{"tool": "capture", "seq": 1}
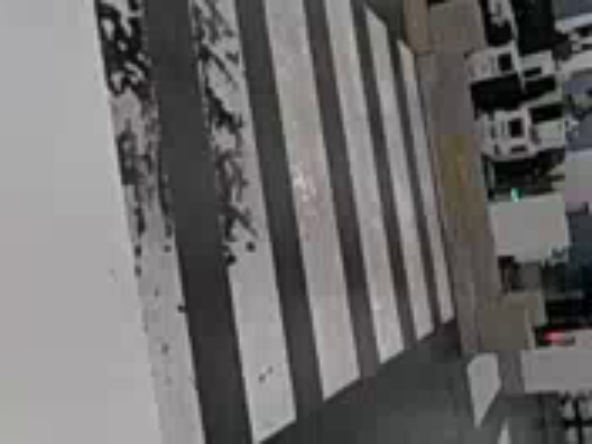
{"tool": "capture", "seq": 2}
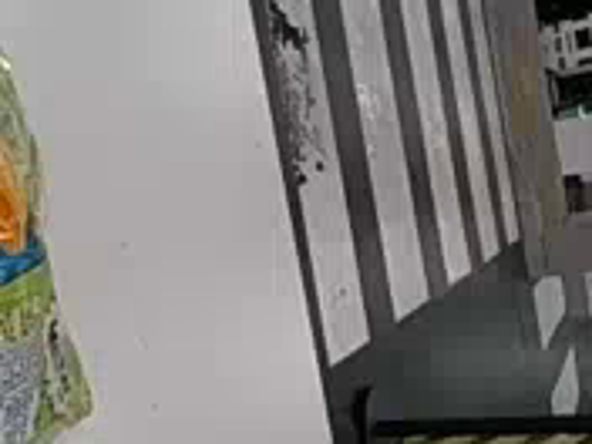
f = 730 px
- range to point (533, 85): 23.9 feet
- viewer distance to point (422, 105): 13.2 feet
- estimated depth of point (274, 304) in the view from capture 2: 1.7 feet
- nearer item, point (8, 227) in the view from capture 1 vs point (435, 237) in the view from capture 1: point (8, 227) in the view from capture 1
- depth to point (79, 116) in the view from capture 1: 1.8 feet
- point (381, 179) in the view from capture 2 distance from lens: 10.7 feet
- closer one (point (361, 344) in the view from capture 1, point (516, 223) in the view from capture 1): point (361, 344) in the view from capture 1
